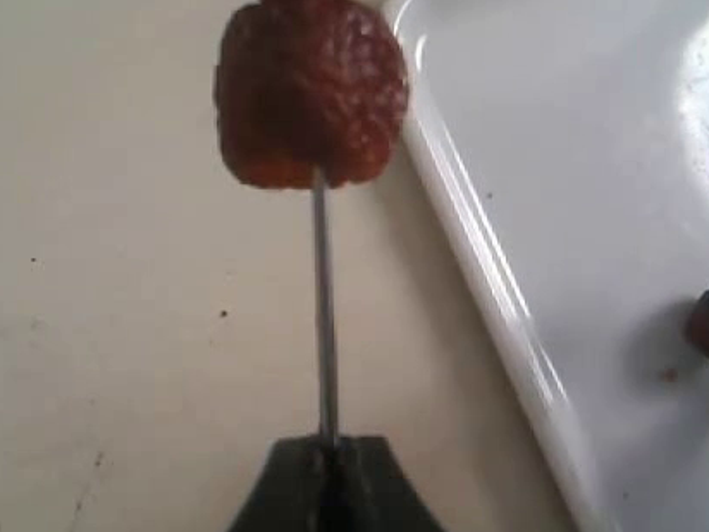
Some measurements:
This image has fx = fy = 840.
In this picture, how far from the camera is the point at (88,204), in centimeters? 23.8cm
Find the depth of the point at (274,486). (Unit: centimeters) 9.9cm
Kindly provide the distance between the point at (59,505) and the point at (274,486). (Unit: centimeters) 14.6cm
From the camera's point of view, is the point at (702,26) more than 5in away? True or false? true
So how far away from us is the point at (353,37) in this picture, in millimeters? 108mm
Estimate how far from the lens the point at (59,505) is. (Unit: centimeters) 22.2cm
